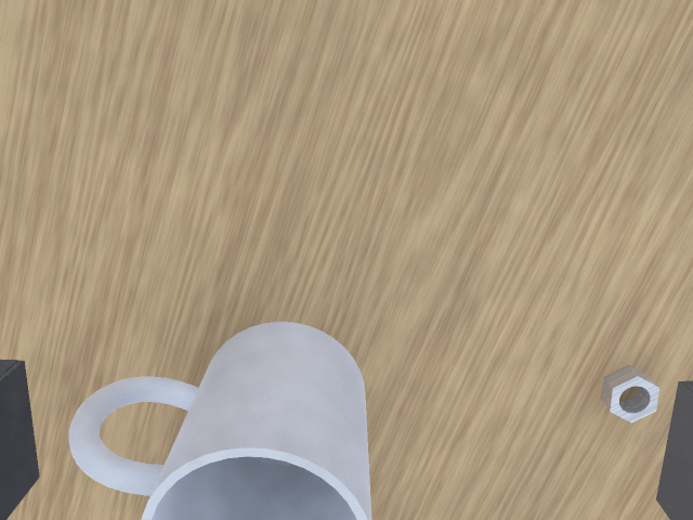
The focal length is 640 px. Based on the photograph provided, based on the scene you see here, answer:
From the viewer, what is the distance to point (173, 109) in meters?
0.243

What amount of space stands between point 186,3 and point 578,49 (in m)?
0.145

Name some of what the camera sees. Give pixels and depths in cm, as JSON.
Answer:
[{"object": "nut", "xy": [632, 405], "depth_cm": 27.6}, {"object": "mug", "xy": [251, 414], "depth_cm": 20.0}]

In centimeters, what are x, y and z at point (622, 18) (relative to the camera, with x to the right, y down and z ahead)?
(10.0, -8.7, 23.3)

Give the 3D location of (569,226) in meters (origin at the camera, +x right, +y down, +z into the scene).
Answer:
(0.089, -0.013, 0.257)

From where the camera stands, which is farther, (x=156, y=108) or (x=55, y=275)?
(x=55, y=275)

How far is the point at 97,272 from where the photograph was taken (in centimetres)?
26.3

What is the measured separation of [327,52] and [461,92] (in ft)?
0.173

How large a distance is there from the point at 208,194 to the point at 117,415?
11.2 cm

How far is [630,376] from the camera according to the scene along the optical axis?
10.55 inches

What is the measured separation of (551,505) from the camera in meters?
0.298

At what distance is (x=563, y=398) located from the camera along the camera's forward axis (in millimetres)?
281

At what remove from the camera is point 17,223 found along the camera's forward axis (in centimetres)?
25.7

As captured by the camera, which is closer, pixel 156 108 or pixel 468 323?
pixel 156 108

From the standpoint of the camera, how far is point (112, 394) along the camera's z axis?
234 mm

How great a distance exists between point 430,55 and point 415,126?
0.026 metres

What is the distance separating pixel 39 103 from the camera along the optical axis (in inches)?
9.53
